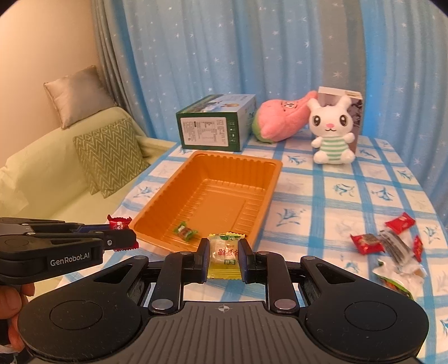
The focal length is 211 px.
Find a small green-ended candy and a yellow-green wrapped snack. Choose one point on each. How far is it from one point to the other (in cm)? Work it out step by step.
Small green-ended candy: pixel (185, 231), depth ≈ 38.3 cm
Yellow-green wrapped snack: pixel (224, 255), depth ≈ 12.9 cm
Difference in the image plane ≈ 7.8 cm
Depth difference = 38.3 - 12.9 = 25.4 cm
Total distance = sqrt(difference in the image plane^2 + depth difference^2) = sqrt(7.8^2 + 25.4^2) = 26.6 cm
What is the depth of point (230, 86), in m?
0.868
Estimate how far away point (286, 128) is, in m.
0.595
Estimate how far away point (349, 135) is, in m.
0.460
